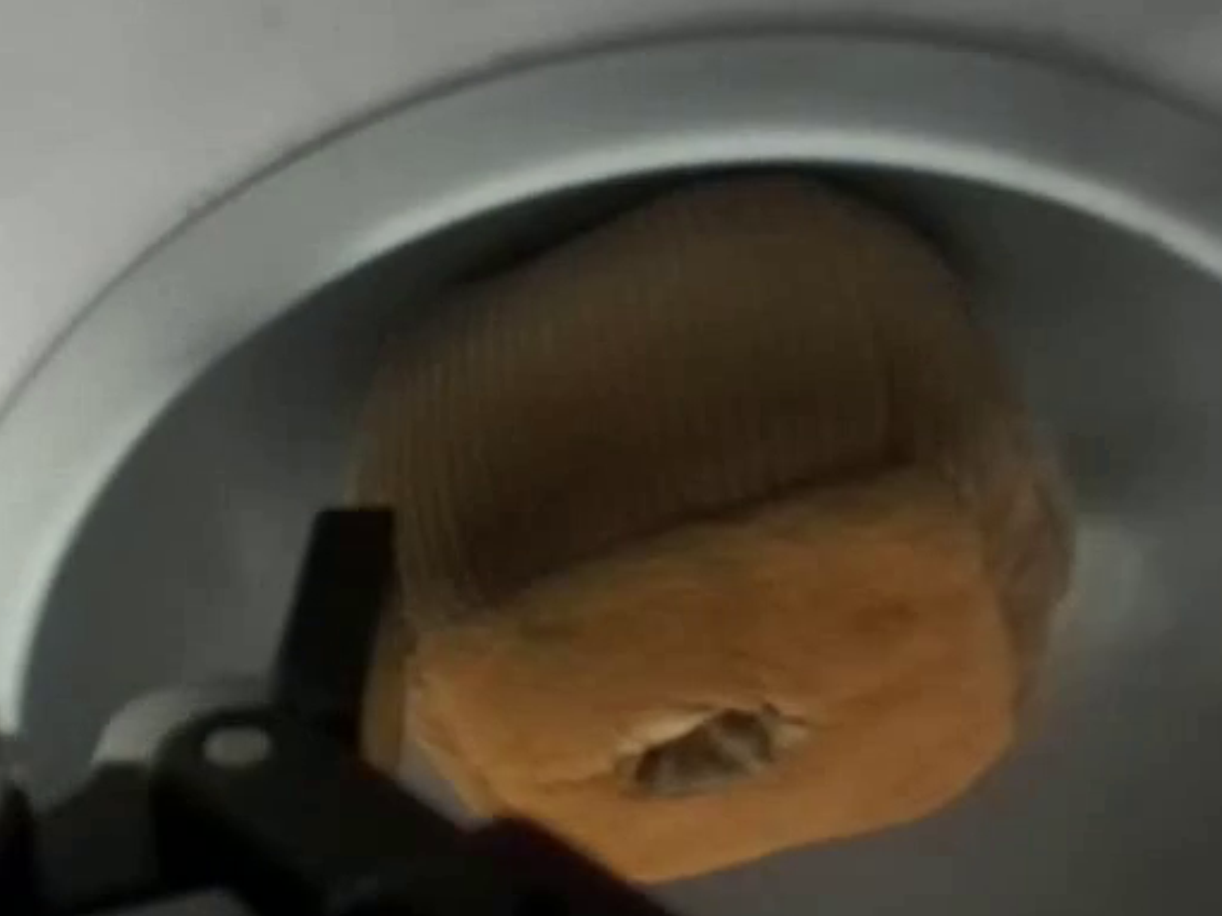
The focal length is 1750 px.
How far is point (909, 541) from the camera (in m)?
0.139
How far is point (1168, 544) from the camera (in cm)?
16.4
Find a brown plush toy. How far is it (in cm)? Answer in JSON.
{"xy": [701, 458], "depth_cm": 14.1}
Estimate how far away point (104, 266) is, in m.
0.146
